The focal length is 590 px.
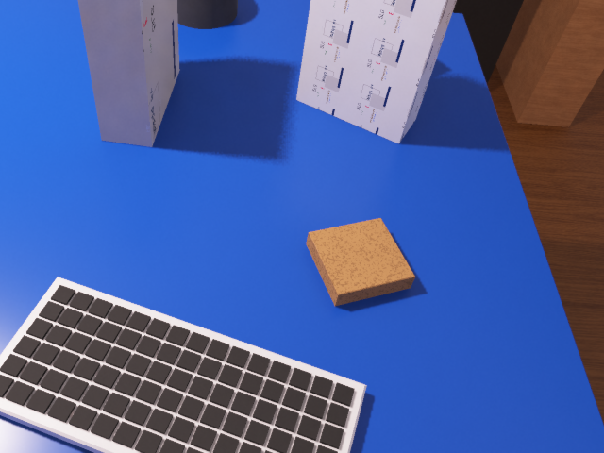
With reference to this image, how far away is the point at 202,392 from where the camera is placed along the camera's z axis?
488 mm

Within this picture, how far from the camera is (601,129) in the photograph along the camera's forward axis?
2419 mm

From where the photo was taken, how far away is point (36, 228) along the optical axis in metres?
0.59

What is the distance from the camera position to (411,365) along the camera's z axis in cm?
55.0

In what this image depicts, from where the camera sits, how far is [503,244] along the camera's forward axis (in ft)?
2.17

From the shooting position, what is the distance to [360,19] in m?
0.67

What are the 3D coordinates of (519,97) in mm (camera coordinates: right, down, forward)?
(850, -504, 2379)

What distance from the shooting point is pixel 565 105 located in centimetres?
231.7

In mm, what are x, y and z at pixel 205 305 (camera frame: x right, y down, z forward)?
(-92, 75, 563)

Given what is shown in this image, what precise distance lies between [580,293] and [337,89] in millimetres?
1420

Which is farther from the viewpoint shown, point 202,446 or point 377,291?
point 377,291

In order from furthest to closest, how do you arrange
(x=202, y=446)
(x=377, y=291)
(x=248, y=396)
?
(x=377, y=291)
(x=248, y=396)
(x=202, y=446)

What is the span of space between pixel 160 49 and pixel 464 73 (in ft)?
1.47

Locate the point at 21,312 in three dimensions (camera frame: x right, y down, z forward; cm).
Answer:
(-25.7, 7.9, 53.1)

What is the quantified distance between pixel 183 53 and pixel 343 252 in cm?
40.8

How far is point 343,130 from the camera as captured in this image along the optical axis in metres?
0.76

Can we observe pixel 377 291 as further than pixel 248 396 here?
Yes

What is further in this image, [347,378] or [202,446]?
[347,378]

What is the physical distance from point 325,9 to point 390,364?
400 mm

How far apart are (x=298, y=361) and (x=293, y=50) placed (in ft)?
1.66

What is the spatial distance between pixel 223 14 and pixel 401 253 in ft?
1.57

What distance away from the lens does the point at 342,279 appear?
57.7 cm

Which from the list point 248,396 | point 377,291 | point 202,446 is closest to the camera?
point 202,446
